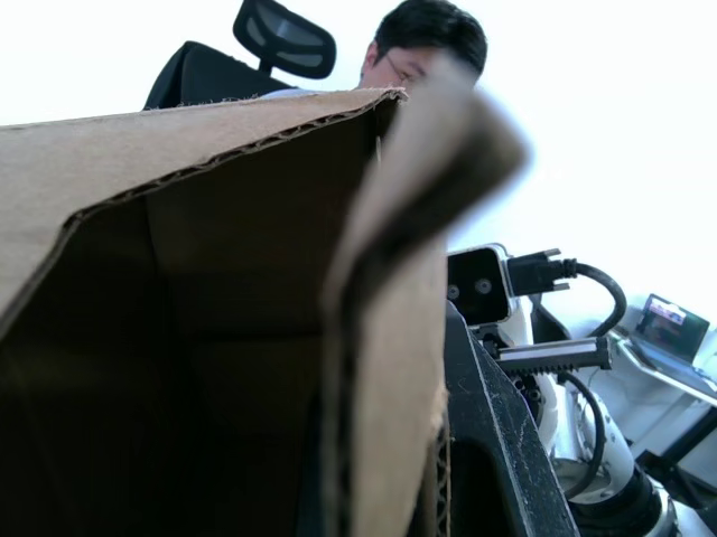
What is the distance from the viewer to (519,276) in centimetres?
21.8

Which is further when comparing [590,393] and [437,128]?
[590,393]

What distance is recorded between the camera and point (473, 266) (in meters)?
0.227

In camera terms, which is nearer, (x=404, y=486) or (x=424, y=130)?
(x=404, y=486)

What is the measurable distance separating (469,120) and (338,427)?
3.04 inches

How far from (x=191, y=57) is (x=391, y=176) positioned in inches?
47.86

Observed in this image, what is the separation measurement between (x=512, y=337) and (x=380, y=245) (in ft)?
0.515

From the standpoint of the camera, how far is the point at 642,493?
286mm

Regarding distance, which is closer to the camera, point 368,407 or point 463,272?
point 368,407

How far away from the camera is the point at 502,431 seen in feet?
0.244

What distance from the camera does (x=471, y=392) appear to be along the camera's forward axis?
8.1 cm

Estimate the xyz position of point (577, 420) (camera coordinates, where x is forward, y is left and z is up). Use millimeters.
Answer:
(270, -136, -95)

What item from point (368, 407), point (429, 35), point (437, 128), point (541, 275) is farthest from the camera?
point (429, 35)

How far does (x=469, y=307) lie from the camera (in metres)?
0.230

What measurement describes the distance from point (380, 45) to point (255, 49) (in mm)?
393

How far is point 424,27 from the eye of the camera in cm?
79.2

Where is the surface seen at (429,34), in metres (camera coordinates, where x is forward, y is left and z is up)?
(0.790, -0.131, 0.416)

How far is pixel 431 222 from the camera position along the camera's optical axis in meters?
0.092

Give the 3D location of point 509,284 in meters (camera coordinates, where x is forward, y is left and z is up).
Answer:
(0.220, -0.076, -0.010)

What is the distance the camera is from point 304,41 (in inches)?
42.08

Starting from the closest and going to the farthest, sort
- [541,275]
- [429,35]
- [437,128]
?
[437,128] → [541,275] → [429,35]

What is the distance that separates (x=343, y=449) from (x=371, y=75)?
2.853 ft
